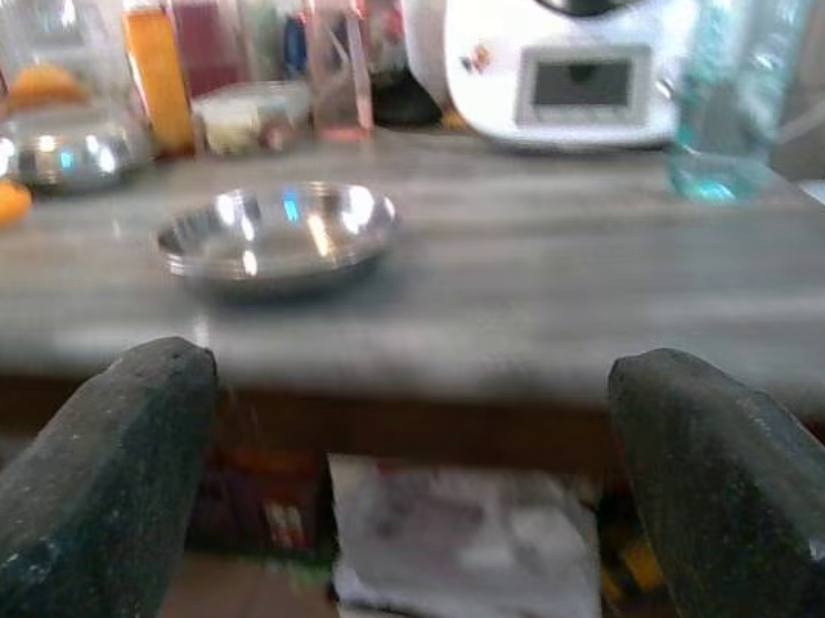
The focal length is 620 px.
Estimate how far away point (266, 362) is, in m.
0.303
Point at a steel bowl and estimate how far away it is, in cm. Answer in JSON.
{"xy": [282, 239], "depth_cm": 41.1}
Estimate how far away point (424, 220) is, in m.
0.461
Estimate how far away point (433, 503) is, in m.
0.844
